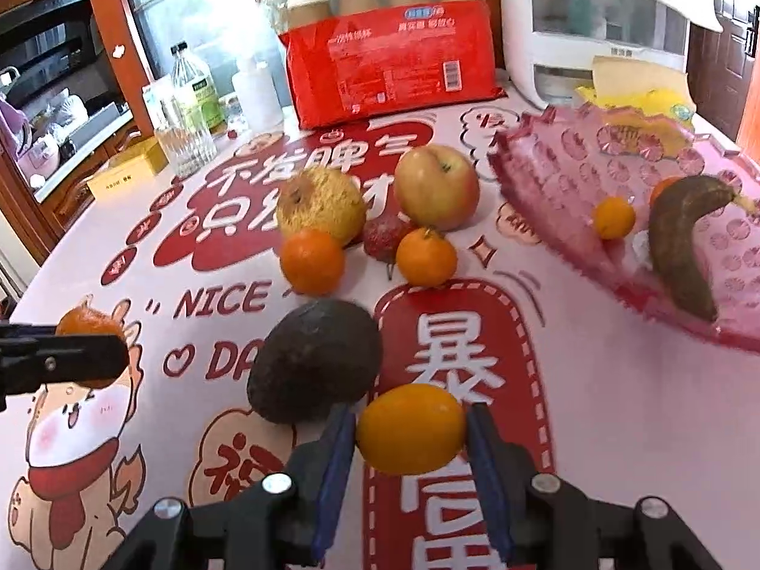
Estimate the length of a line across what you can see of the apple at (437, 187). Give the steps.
Real size ~ 6.5 cm
Edges: (393, 177), (479, 198)
Size in pixels = sqrt((479 - 393)**2 + (198 - 177)**2) = 89 px
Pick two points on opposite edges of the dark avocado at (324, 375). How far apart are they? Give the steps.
Real size ~ 5.6 cm
Edges: (277, 324), (353, 407)
Size in pixels = sqrt((353 - 277)**2 + (407 - 324)**2) = 113 px
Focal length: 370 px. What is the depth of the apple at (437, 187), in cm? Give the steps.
Depth = focal length * real size / size in pixels = 370 * 6.5 / 89 = 27.0 cm
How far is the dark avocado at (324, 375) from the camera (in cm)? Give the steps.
Depth = focal length * real size / size in pixels = 370 * 5.6 / 113 = 18.3 cm
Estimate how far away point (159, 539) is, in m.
0.054
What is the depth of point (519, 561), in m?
0.065
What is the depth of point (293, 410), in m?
0.174
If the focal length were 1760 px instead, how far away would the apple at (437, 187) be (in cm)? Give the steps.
Depth = focal length * real size / size in pixels = 1760 * 6.5 / 89 = 128.5 cm
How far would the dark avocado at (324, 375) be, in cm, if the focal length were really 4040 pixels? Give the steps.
Depth = focal length * real size / size in pixels = 4040 * 5.6 / 113 = 200.2 cm
